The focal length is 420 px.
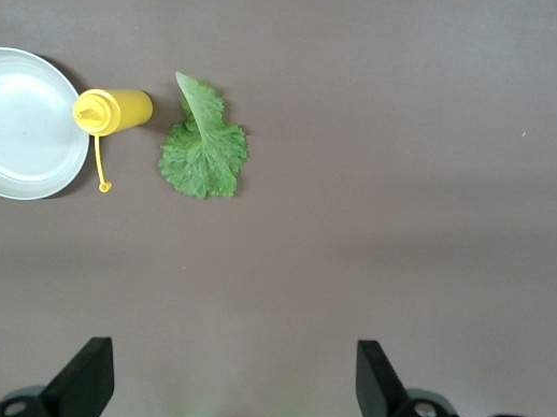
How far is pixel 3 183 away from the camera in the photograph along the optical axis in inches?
22.18

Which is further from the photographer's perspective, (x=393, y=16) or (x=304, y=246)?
(x=304, y=246)

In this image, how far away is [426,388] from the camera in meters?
0.684

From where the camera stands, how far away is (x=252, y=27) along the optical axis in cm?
52.4

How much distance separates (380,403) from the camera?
0.120 metres

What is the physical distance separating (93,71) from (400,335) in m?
0.589

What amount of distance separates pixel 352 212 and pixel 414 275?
0.139 m

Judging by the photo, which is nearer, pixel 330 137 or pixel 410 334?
pixel 330 137

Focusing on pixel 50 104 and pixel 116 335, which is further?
pixel 116 335

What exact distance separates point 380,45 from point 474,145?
0.621 ft

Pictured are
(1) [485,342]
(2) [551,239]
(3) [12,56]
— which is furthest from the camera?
(1) [485,342]

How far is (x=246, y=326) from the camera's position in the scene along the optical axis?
647 mm

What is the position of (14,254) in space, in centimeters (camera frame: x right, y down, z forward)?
(-39.4, 6.8, 60.7)

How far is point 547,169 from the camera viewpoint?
0.584 m

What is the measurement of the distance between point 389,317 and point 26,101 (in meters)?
0.604

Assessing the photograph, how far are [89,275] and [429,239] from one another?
1.663 ft

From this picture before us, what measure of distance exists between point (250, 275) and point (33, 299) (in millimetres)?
337

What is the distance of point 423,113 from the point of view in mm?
559

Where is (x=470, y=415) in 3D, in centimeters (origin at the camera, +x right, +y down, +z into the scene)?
(31.7, 34.3, 70.1)

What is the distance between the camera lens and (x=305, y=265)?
619mm

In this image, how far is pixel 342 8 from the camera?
0.519 metres

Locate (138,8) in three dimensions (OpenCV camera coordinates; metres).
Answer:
(-0.178, -0.255, 0.514)

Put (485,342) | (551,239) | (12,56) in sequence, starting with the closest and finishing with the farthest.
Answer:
1. (12,56)
2. (551,239)
3. (485,342)
